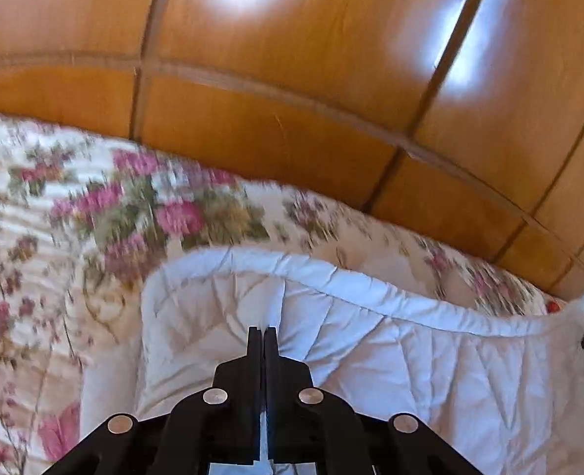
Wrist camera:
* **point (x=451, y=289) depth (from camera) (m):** 0.436
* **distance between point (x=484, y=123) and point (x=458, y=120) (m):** 0.056
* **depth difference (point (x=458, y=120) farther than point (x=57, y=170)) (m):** 0.123
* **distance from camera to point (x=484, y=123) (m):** 0.416
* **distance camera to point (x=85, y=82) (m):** 0.327
